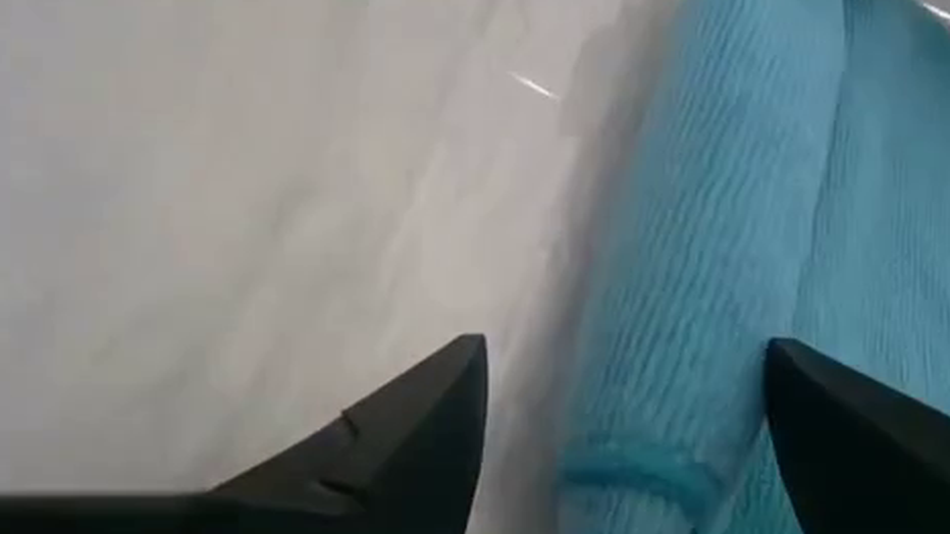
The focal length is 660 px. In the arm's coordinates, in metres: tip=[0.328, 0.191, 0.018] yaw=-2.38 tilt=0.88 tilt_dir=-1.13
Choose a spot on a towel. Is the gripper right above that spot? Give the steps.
Towel: at (688, 345)
Where the gripper would land: (620, 362)
Error right in the image ~ 0.011 m
Error up in the image ~ 0.003 m
Image right, in the arm's axes = (cos(yaw), sin(yaw)) = (cos(-2.38), sin(-2.38)) = (-0.724, -0.690)
Image up, in the arm's axes = (-sin(yaw), cos(yaw)) = (0.690, -0.724)
Move = error right * image right + error up * image up = 0.011 * (-0.724, -0.690) + 0.003 * (0.690, -0.724) = (-0.006, -0.010) m
Goal = tip + move = (0.328, 0.191) + (-0.006, -0.010) = (0.322, 0.181) m
Length of the move = sqrt((-0.006)**2 + (-0.010)**2) = 0.012 m
Lined up (within 0.02 m)? 0.012 < 0.02, so yes
